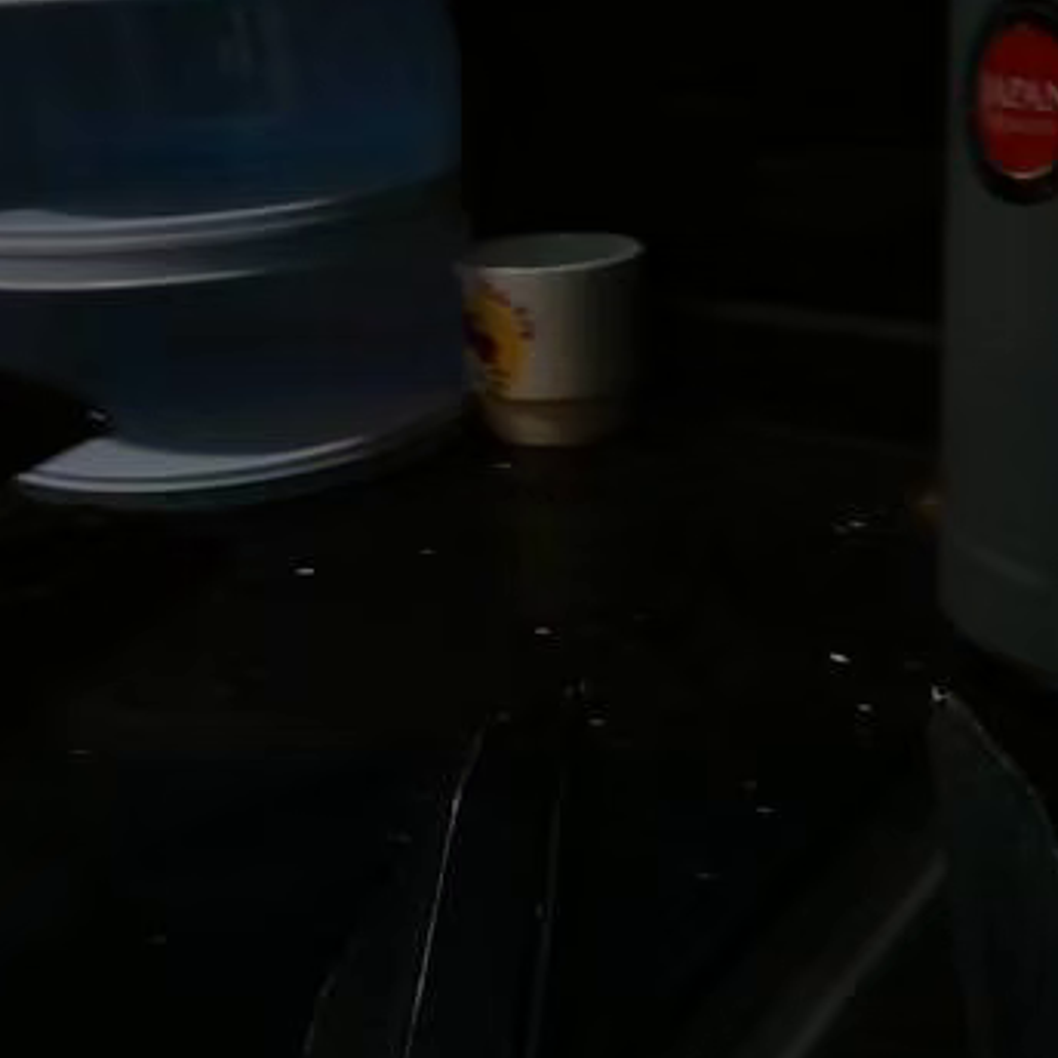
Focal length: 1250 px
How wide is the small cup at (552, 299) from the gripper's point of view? 0.071m
